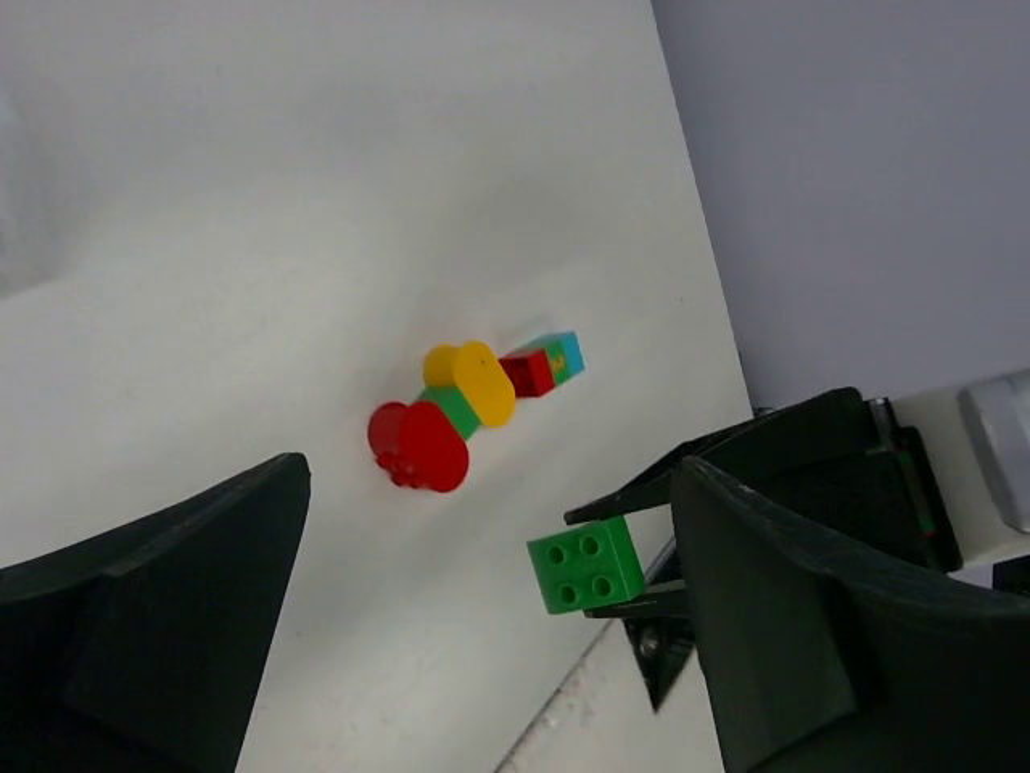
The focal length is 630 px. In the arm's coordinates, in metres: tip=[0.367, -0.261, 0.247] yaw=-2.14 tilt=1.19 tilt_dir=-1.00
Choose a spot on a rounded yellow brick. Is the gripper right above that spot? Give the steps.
Rounded yellow brick: at (470, 369)
Going straight down, the gripper lands at: (163, 466)
Gap right in the picture ≈ 0.164 m
Gap up in the picture ≈ 0.063 m
Picture right, in the arm's axes = (cos(yaw), sin(yaw)) = (cos(-2.14), sin(-2.14)) = (-0.539, -0.842)
Picture up, in the arm's axes = (-sin(yaw), cos(yaw)) = (0.842, -0.539)
Move = gap right × picture right + gap up × picture up = 0.164 × (-0.539, -0.842) + 0.063 × (0.842, -0.539) = (-0.035, -0.172) m
Goal = tip + move = (0.367, -0.261) + (-0.035, -0.172) = (0.332, -0.433) m
Distance to move = √((-0.035)² + (-0.172)²) = 0.176 m
Lined up (within 0.02 m)? 0.176 ≥ 0.02, so no
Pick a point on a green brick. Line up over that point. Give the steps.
Green brick: at (588, 564)
Going straight down, the gripper lands at: (163, 466)
Gap right in the picture ≈ 0.099 m
Gap up in the picture ≈ -0.036 m
Picture right, in the arm's axes = (cos(yaw), sin(yaw)) = (cos(-2.14), sin(-2.14)) = (-0.539, -0.842)
Picture up, in the arm's axes = (-sin(yaw), cos(yaw)) = (0.842, -0.539)
Move = gap right × picture right + gap up × picture up = 0.099 × (-0.539, -0.842) + (-0.036) × (0.842, -0.539) = (-0.084, -0.064) m
Goal = tip + move = (0.367, -0.261) + (-0.084, -0.064) = (0.283, -0.325) m
Distance to move = √((-0.084)² + (-0.064)²) = 0.106 m
Lined up before moving (within 0.02 m)? 0.106 ≥ 0.02, so no
